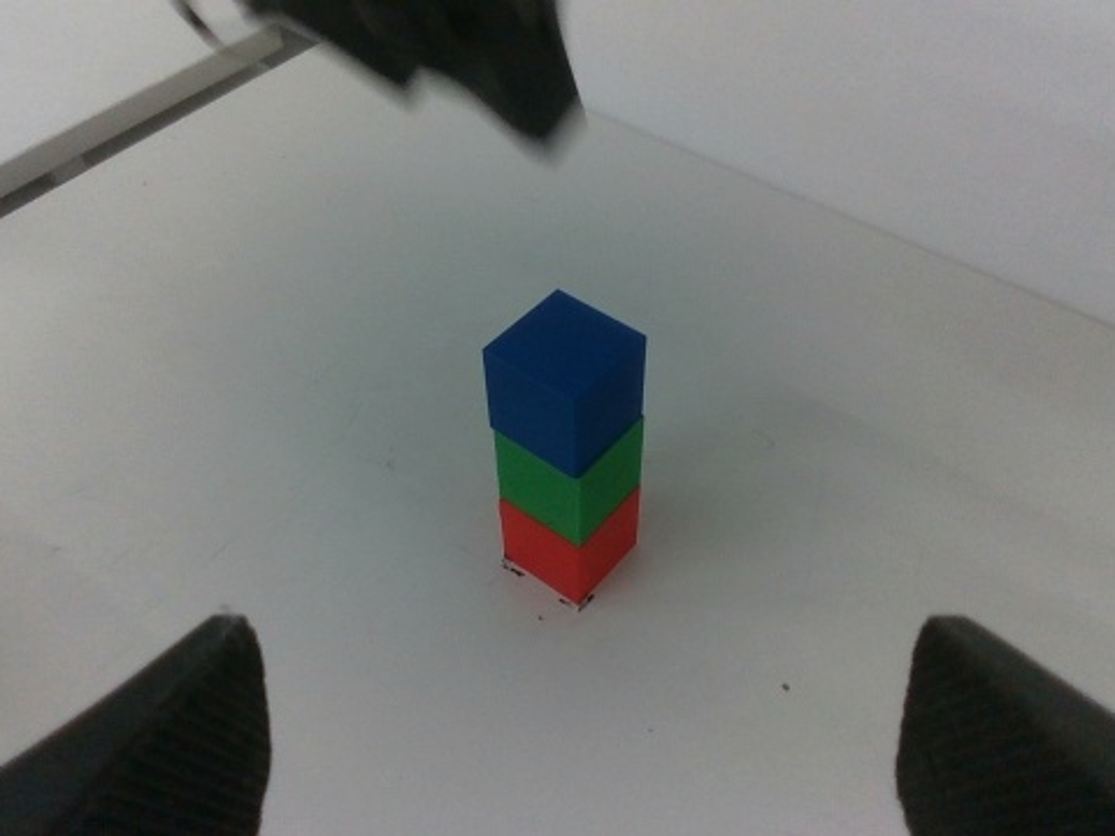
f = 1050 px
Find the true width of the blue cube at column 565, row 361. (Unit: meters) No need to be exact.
0.07 meters
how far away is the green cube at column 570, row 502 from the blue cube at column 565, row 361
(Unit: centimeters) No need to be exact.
7 centimeters
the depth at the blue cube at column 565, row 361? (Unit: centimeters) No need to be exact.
43 centimeters
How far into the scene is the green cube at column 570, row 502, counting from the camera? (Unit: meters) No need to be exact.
0.47 meters
